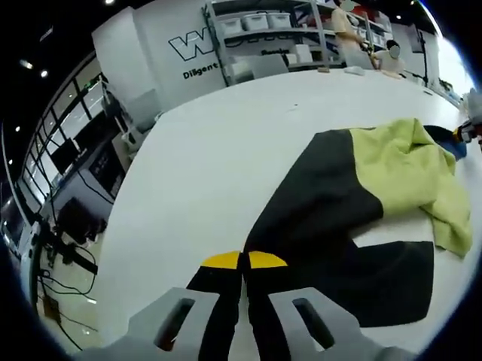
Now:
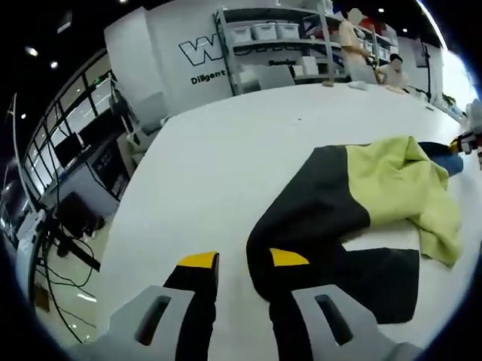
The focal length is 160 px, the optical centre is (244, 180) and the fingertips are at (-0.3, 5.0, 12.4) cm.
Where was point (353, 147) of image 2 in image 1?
[357, 130]
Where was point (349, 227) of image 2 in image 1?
[360, 219]
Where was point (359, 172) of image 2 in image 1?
[366, 157]
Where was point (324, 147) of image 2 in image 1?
[325, 132]
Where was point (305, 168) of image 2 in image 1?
[306, 155]
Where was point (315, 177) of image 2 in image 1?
[317, 165]
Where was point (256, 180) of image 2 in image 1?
[253, 172]
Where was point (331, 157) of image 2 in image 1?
[334, 142]
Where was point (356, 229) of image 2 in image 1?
[368, 221]
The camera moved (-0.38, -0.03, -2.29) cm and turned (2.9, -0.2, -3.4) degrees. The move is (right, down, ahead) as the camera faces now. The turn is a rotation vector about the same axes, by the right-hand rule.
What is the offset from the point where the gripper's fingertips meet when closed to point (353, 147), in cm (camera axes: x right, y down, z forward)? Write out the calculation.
In image 1: (357, 130)
Lens distortion: too large to triangulate
Estimated depth ≈ 22.2 cm
Right of the camera ≈ 18.6 cm
Down from the camera ≈ -5.7 cm
Offset = (right, down, depth) − fingertips = (18.6, -5.7, 22.2) − (-0.3, 5.0, 12.4) = (18.9, -10.7, 9.8) cm
If I closed now, would that point be between the fingertips? no
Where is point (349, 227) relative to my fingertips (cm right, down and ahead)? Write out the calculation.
In image 1: (360, 219)
Lens distortion: too large to triangulate
Estimated depth ≈ 14.0 cm
Right of the camera ≈ 11.2 cm
Down from the camera ≈ 5.0 cm
Offset = (right, down, depth) − fingertips = (11.2, 5.0, 14.0) − (-0.3, 5.0, 12.4) = (11.5, 0.0, 1.6) cm
If I closed now, would that point be between the fingertips? no
